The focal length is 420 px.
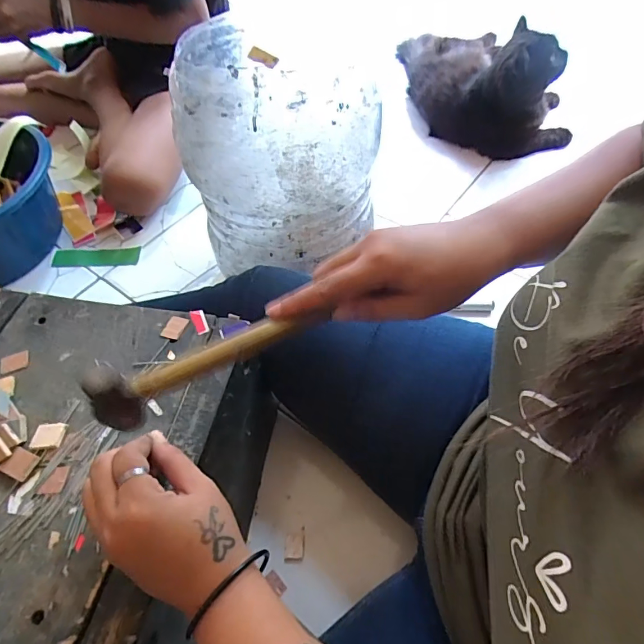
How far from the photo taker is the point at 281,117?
39.6 centimetres

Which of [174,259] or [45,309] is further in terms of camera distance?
[174,259]

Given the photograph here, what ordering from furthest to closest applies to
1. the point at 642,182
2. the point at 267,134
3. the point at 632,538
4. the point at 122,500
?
the point at 267,134, the point at 122,500, the point at 642,182, the point at 632,538

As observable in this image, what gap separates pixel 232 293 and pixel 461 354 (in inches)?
10.69

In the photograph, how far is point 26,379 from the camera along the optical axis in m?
0.375

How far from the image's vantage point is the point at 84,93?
37.63 inches

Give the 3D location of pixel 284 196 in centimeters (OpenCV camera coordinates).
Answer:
(-4.0, -13.3, 44.9)

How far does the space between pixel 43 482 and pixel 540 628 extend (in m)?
0.332

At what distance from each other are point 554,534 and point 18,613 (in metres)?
0.320

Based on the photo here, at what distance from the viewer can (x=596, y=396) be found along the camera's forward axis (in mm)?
168

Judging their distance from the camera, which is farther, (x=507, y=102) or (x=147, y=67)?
(x=147, y=67)

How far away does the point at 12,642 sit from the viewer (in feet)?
0.854

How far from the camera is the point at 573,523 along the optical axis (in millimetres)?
153

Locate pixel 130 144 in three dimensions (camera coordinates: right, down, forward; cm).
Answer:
(-31.6, -29.4, 70.0)

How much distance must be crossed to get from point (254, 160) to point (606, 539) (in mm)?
394

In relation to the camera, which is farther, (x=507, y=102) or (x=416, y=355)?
(x=507, y=102)

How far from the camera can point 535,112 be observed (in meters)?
0.809

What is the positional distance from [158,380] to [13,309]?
28.3 cm

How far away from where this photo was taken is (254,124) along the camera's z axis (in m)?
0.399

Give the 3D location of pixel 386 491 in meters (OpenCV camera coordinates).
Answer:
(0.067, 0.175, 0.436)

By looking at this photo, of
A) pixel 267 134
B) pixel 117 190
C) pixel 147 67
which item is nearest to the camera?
pixel 267 134

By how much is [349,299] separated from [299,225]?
249 millimetres

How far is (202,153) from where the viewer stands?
1.422 feet
